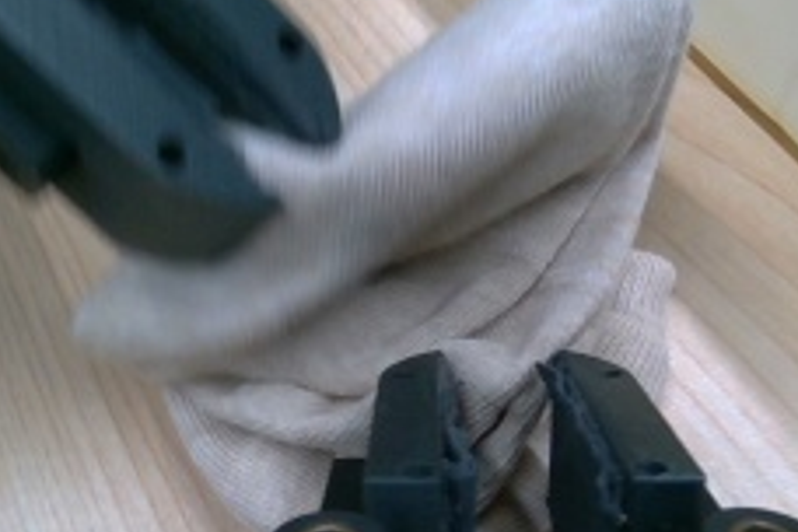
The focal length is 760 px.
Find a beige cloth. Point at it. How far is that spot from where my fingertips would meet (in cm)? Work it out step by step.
Where the fingertips would meet: pixel (492, 408), depth ≈ 11.2 cm
Beige cloth: pixel (446, 243), depth ≈ 9.9 cm
Forward = object depth - fingertip depth = 9.9 - 11.2 = -1.3 cm
Right of the fingertips ≈ -0.7 cm
Down from the fingertips ≈ -2.2 cm
Straight-line distance = sqrt(forward^2 + right^2 + down^2) = sqrt((-1.3)^2 + (-0.7)^2 + (-2.2)^2) = 2.6 cm
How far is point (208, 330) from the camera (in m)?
0.092
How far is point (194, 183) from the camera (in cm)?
7.3
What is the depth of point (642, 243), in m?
0.138
